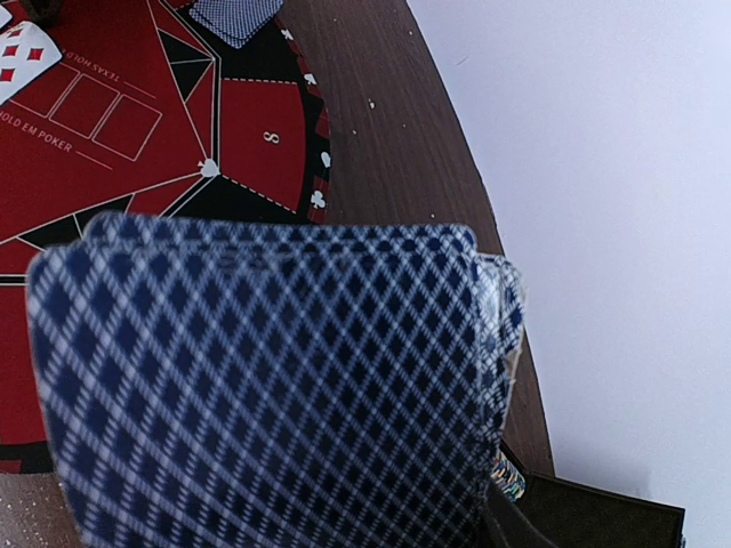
does the spot at pixel 679,101 exceed 200 millimeters in distance from the camera
=> yes
does the spot at pixel 605,192 exceed 200 millimeters in distance from the camera
=> yes
does the spot at pixel 561,321 exceed 300 millimeters in distance from the camera
=> yes
does the spot at pixel 377,81 exceed 720 millimeters in distance from the camera
=> no
does the spot at pixel 677,222 exceed 600 millimeters in distance from the camera
=> no
does the spot at pixel 557,411 exceed 310 millimeters in distance from the camera
=> yes
Estimate how far from the lens the spot at pixel 563,277 is. I need it in mm. Number only.
=> 455
